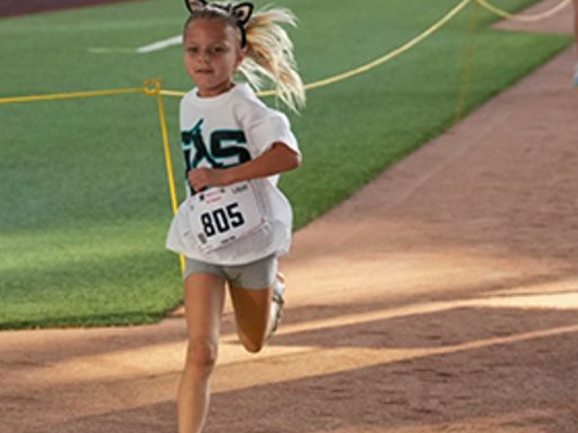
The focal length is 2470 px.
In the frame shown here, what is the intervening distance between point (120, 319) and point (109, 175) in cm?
508

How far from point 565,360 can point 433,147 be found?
738 centimetres

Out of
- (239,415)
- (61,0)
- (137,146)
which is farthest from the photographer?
(61,0)

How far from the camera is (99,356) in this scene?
971 centimetres

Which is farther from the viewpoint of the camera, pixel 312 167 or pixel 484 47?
pixel 484 47

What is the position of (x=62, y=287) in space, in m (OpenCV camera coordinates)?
(-1.05, 0.33, 11.49)

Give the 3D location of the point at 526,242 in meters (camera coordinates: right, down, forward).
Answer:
(1.22, 0.14, 12.65)

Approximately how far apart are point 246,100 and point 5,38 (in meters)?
19.5

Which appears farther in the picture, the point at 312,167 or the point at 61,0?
the point at 61,0

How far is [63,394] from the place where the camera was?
8972 millimetres

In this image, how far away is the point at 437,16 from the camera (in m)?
29.1

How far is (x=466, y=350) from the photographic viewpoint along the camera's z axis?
9683mm

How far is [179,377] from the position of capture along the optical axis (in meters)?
9.32

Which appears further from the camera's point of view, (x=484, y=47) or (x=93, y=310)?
(x=484, y=47)

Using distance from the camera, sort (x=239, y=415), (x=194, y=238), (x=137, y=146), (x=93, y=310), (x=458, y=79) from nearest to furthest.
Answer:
(x=194, y=238), (x=239, y=415), (x=93, y=310), (x=137, y=146), (x=458, y=79)

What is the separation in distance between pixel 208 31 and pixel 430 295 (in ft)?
13.5

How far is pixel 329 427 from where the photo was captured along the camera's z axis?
8.25m

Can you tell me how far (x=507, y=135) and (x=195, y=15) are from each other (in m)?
10.3

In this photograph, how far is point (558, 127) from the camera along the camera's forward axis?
17.8m

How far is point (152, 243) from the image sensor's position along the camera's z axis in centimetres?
1282

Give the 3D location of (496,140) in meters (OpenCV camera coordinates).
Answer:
(1.43, -0.52, 17.05)

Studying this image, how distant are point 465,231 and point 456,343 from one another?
3.25 m

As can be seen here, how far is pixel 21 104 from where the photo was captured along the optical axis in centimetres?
1950
